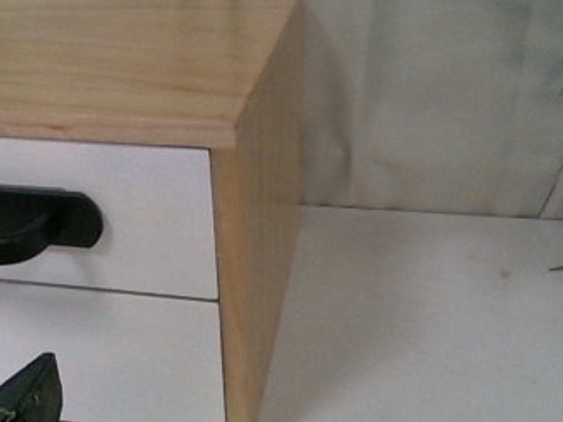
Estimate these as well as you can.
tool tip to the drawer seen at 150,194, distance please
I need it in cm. 20.9 centimetres
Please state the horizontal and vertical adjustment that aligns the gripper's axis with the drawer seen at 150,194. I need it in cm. left by 6.1 centimetres, down by 6.9 centimetres
